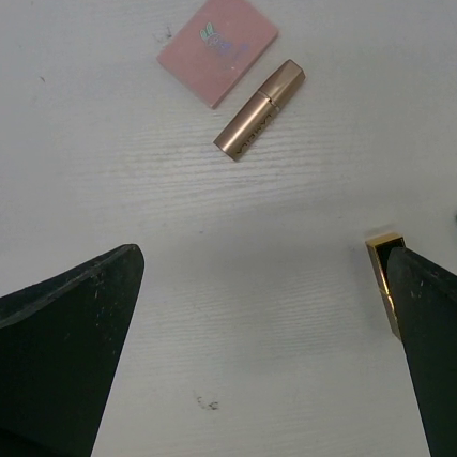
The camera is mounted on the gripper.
From the wrist camera view, how far is the rose-gold tube located at (x=280, y=87) from the fingertips? (in centimeters)
=> 17.1 cm
How far past the fingertips, in the pointing direction, is the pink palette located at (x=226, y=34)? (in centimeters)
=> 19.7 cm
Which way should I jog the tool to line it up with the pink palette located at (x=226, y=34), left or right?
=> Left
